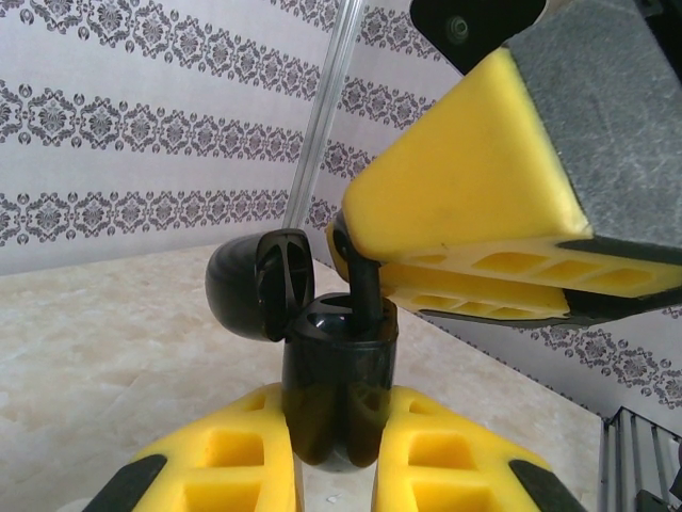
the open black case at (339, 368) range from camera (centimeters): 6.7
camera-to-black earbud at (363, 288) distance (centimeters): 8.4
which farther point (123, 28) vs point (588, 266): point (123, 28)
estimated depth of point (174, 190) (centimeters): 71.0
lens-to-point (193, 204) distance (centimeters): 75.5
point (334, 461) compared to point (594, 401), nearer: point (334, 461)
